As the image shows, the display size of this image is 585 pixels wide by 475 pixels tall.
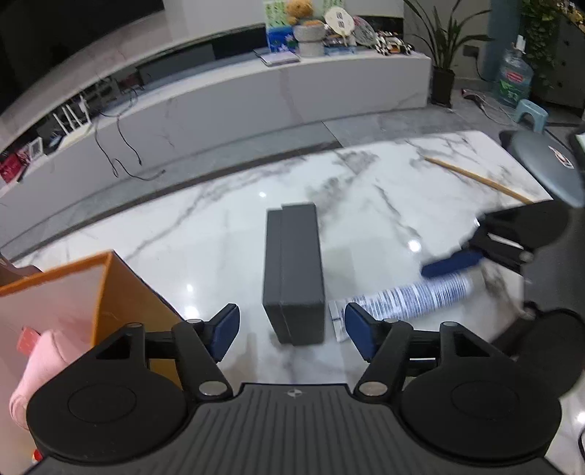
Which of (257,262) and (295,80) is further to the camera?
(295,80)

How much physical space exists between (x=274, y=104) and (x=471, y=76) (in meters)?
1.507

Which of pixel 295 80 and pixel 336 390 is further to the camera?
pixel 295 80

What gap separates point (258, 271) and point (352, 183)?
0.477 feet

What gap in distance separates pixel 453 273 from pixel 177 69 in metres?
1.422

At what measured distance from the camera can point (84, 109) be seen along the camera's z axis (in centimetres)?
90.8

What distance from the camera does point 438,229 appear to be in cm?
24.6

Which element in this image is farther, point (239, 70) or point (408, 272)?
point (239, 70)

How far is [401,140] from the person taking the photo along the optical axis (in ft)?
1.137

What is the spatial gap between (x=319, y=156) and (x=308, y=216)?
18.9 centimetres

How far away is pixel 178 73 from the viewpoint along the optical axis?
3.534 feet

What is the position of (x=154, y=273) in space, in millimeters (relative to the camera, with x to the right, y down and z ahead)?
(-142, 30, 251)

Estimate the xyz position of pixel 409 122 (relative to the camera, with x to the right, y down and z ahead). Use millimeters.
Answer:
(556, -583, 1141)

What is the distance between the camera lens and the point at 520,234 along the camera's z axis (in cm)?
13.1

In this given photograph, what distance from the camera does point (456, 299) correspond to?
0.645ft

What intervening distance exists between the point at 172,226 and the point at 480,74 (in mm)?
2195

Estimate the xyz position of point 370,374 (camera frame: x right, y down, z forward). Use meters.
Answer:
(0.021, 0.035, 0.066)

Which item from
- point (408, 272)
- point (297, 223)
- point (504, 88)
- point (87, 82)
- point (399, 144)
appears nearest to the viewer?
point (297, 223)

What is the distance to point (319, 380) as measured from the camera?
17.7 cm

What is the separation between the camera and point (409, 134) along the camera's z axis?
107.3cm

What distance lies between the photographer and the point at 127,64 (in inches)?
35.37

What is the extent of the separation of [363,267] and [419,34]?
64.18 inches

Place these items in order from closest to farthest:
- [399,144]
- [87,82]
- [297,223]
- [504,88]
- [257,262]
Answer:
[297,223] → [257,262] → [399,144] → [87,82] → [504,88]
